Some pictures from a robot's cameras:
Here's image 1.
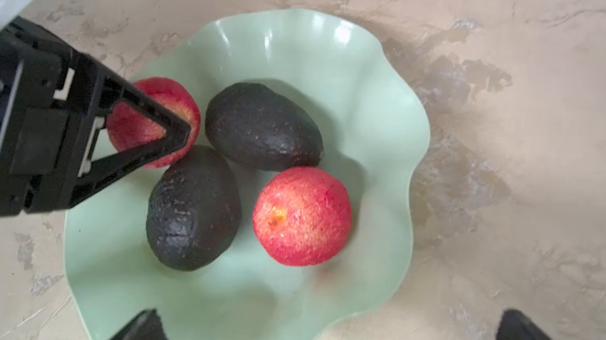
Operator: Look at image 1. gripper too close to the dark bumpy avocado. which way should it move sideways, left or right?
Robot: right
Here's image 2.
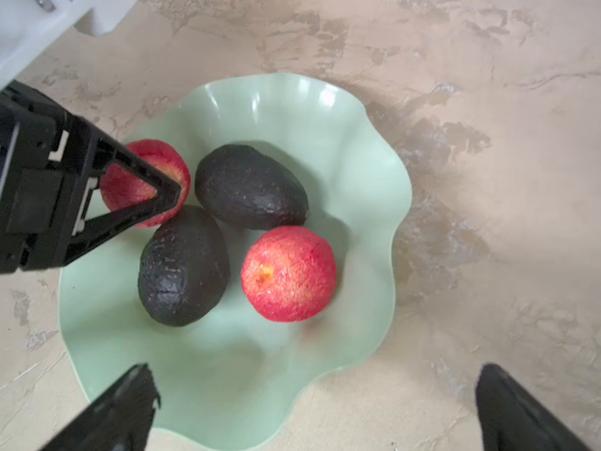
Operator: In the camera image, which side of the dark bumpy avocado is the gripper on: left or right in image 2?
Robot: right
